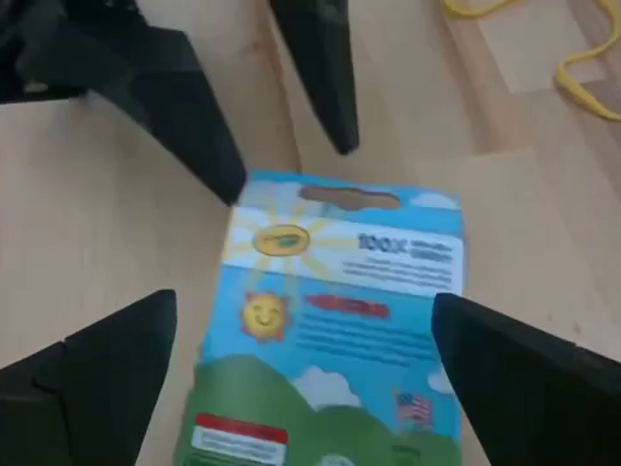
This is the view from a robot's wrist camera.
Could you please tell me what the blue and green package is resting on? The blue and green package is resting on a light wooden surface.
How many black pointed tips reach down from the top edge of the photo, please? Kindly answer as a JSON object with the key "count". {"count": 2}
lateral/vertical alignment correction for the box @ (334,329)
(Unit: cm) Round it. Just the number. Positive means left and up. -1, -1
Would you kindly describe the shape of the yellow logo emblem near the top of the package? The yellow logo emblem is oval.
